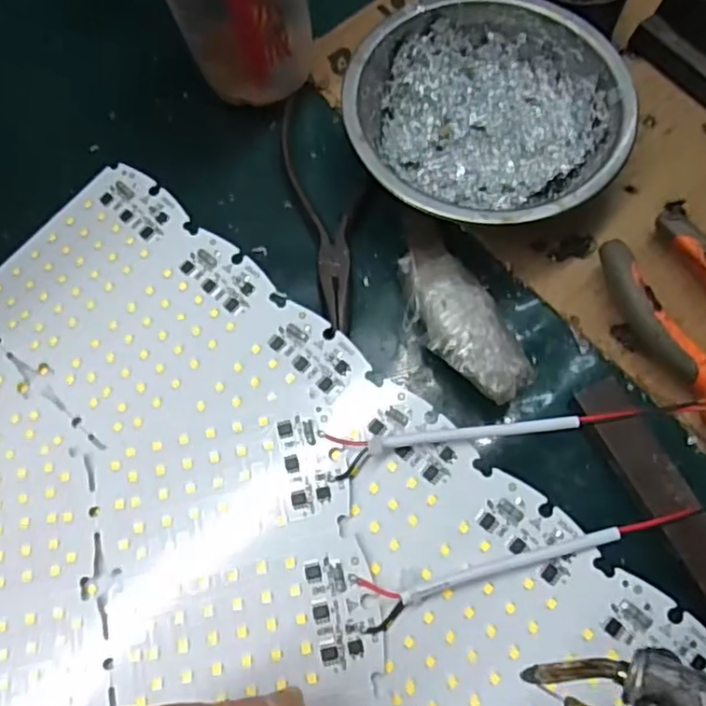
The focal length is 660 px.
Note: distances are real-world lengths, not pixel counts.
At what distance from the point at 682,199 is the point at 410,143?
0.13 m

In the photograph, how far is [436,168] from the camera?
31.9cm

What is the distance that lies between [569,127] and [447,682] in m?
0.24

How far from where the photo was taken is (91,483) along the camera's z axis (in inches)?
9.36

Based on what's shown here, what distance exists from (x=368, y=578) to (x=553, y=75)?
0.25 m

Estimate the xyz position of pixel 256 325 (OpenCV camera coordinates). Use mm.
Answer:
(-38, -11, 256)

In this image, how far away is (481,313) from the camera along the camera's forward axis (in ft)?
0.92

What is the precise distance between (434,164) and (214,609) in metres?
0.22

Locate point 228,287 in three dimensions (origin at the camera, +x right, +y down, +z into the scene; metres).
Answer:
(-0.050, -0.026, 0.262)

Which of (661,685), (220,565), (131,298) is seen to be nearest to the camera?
(661,685)

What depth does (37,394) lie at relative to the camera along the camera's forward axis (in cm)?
25.5

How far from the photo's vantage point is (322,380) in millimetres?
247

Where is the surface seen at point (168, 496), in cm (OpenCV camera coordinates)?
(-6.6, 5.1, 23.5)

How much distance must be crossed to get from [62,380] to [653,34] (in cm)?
33.2

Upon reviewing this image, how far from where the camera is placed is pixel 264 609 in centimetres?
22.1

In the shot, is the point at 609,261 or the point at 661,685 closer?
the point at 661,685

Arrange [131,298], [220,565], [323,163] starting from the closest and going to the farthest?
[220,565] → [131,298] → [323,163]

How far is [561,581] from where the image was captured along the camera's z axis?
22.0cm

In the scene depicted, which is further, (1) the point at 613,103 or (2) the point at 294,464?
(1) the point at 613,103

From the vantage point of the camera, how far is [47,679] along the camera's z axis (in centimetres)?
21.9

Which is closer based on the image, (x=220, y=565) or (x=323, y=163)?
(x=220, y=565)

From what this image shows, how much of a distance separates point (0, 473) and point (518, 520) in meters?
0.19

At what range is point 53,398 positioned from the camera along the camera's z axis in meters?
0.25
